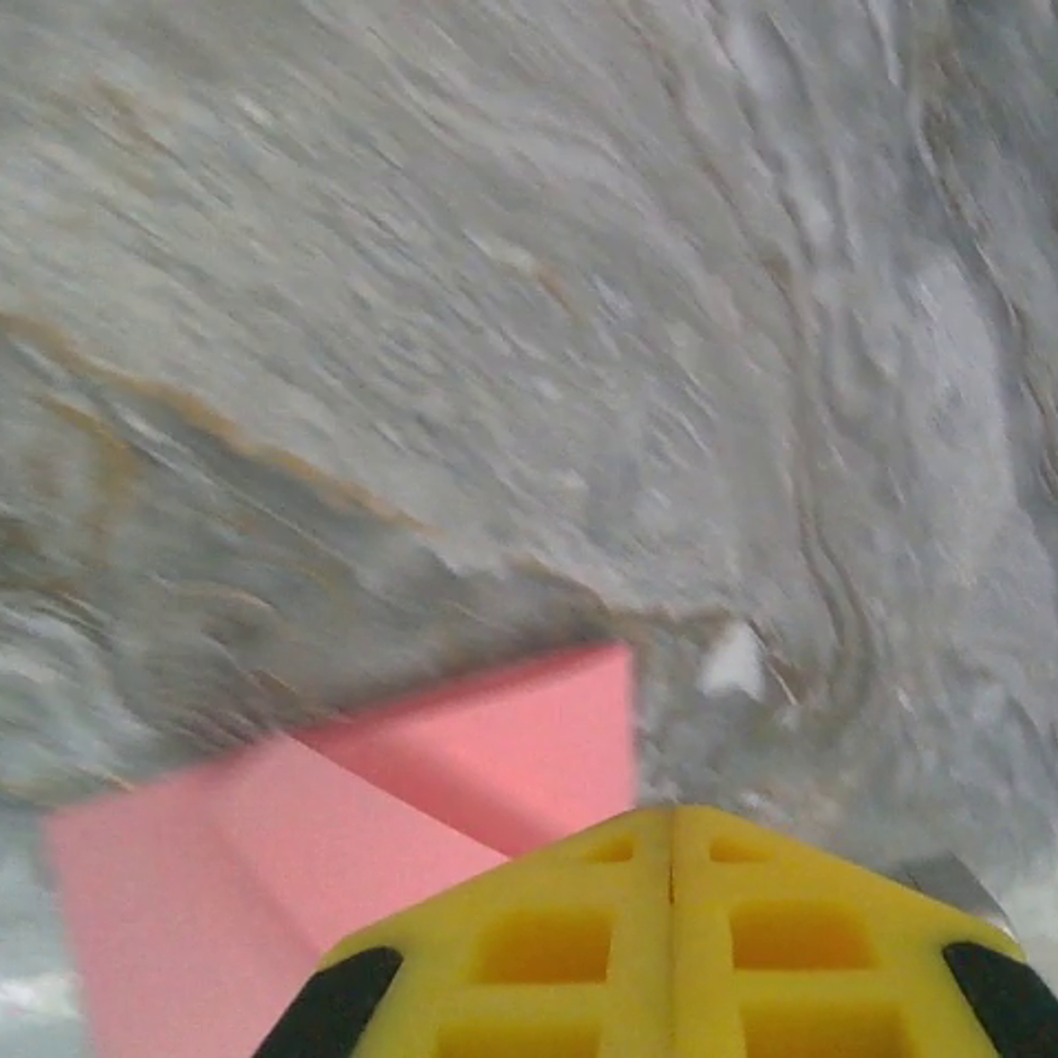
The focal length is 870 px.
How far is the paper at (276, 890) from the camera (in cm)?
14.8
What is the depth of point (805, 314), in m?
0.204
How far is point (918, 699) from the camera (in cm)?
26.2
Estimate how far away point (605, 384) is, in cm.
16.8
